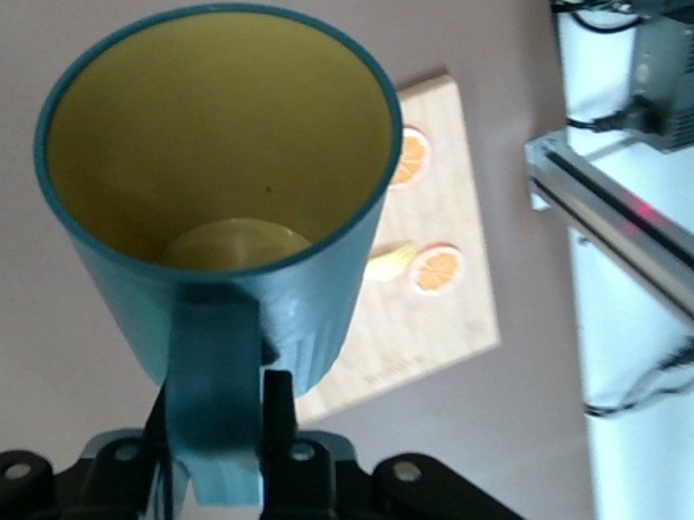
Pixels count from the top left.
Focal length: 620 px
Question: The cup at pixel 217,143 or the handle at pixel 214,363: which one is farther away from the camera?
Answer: The cup

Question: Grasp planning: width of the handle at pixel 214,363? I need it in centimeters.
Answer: Approx. 1.8 cm

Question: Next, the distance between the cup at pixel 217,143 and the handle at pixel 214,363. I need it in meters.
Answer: Approx. 0.083 m

